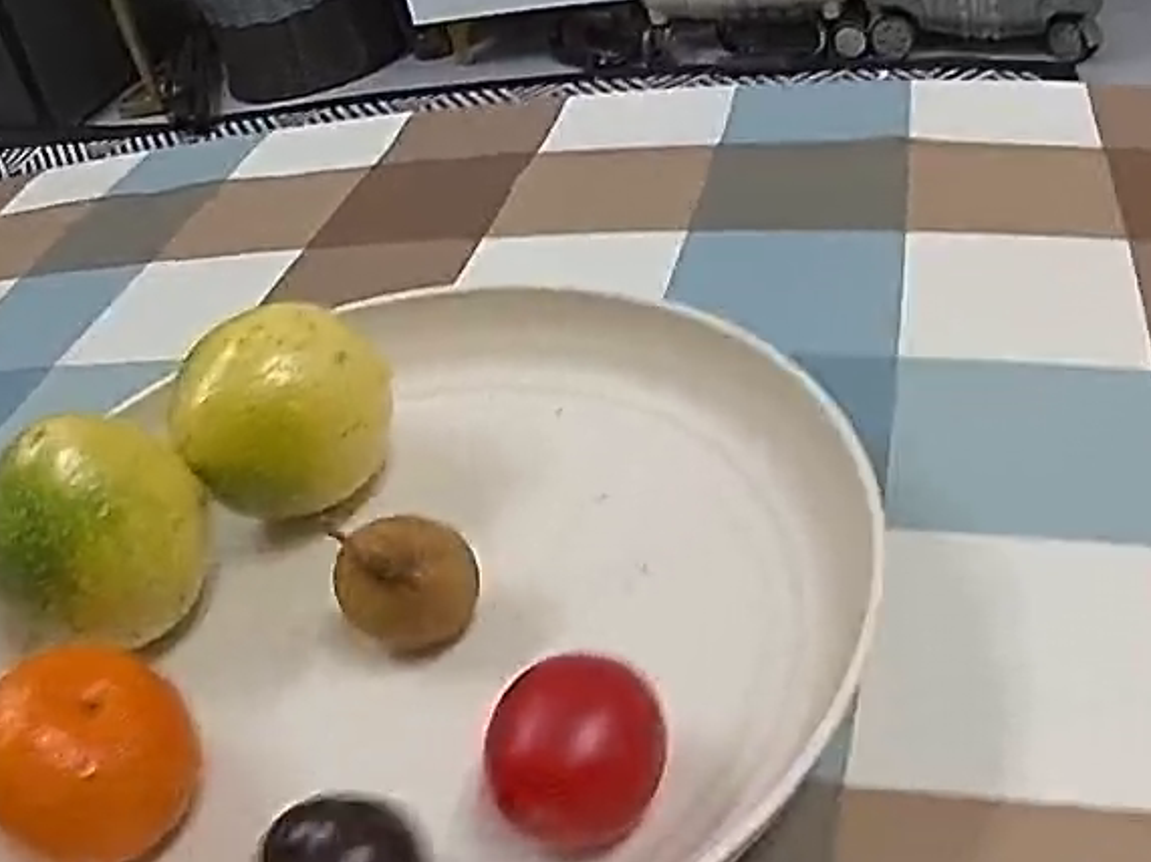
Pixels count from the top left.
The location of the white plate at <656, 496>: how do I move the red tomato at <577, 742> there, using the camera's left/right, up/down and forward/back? Right: 2.7 centimeters / up: 4.4 centimeters / forward: 7.1 centimeters.
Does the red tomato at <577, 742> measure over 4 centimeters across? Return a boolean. False
